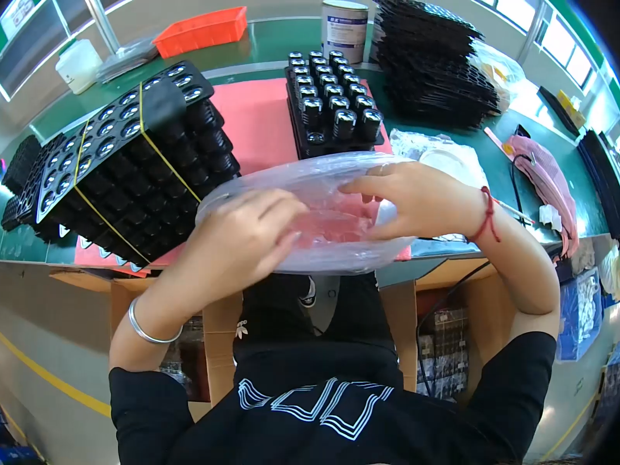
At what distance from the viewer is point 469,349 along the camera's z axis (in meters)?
0.807

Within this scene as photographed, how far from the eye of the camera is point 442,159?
33.2cm

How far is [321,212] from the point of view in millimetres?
281

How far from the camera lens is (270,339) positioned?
1.664 ft

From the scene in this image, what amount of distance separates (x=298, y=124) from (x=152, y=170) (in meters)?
0.171

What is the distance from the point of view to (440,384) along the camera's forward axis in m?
0.749

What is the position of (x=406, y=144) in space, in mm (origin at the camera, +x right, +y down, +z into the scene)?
(164, -146, 359)

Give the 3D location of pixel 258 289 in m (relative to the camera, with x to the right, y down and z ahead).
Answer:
(-0.126, 0.142, 0.574)

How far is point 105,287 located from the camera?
0.617 metres

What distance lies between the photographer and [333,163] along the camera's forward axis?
226mm

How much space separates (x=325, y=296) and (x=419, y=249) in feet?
2.700

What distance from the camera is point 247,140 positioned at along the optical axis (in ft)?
1.084

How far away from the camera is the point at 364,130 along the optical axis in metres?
0.253

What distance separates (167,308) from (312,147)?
22.3 centimetres

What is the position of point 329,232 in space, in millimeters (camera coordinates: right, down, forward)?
(23, 0, 282)
